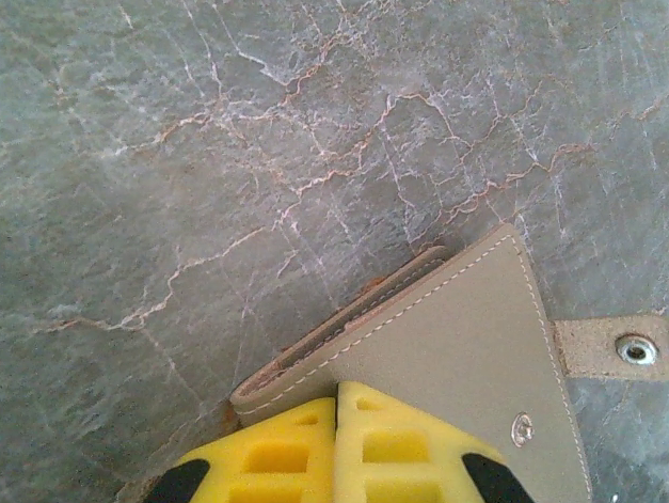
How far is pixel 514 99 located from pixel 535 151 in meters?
0.019

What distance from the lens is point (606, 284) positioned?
170mm

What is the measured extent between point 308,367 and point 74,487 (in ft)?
0.157

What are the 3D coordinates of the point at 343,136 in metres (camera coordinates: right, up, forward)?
(0.002, 0.029, 0.105)

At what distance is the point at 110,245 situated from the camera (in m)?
0.079

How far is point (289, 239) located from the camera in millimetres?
98

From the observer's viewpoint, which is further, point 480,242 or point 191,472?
point 480,242

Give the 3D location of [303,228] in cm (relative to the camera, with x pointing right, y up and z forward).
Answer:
(-0.7, 0.6, 10.0)

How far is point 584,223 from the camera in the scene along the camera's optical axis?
0.531 feet

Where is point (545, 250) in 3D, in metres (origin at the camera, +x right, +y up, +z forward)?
(0.075, 0.000, 0.149)

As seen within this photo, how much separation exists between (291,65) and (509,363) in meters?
0.096

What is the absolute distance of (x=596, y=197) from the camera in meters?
0.166

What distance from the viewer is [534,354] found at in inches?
4.75

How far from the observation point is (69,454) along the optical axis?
75 mm

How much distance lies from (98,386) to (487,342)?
0.091 m

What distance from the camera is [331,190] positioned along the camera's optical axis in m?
0.104

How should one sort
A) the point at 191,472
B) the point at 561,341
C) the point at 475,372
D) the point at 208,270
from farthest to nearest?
the point at 561,341 → the point at 475,372 → the point at 208,270 → the point at 191,472

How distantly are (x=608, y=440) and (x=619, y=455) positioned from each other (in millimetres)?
12

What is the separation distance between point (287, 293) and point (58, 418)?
0.050 metres

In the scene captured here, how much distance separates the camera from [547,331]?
123mm

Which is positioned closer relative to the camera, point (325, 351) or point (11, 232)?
point (11, 232)

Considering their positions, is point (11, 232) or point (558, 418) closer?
point (11, 232)

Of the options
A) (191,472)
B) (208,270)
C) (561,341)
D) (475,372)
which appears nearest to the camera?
(191,472)
